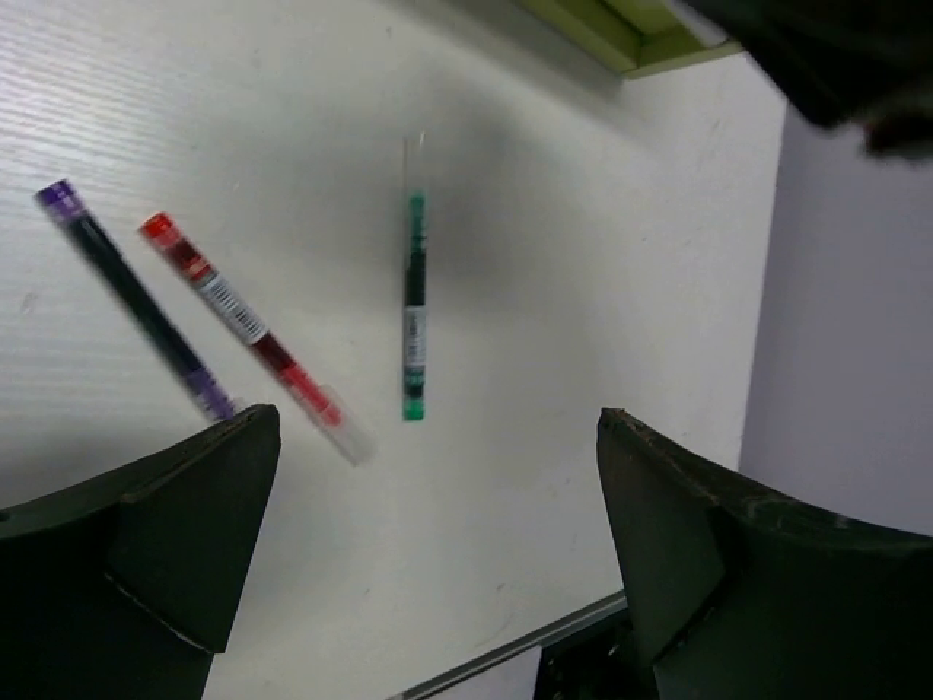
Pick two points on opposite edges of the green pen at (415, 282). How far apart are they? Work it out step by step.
True span: about 14.1 cm
Endpoints: (415, 139), (415, 420)
Apparent span = 420 - 139 = 281 px
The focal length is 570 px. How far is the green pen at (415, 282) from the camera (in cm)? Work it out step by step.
Depth = focal length * true span / apparent span = 570 * 14.1 / 281 = 28.6 cm
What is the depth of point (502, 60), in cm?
31.4
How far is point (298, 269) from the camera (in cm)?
24.6
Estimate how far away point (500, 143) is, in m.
0.321
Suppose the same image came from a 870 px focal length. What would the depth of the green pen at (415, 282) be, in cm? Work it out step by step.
Depth = focal length * true span / apparent span = 870 * 14.1 / 281 = 43.7 cm
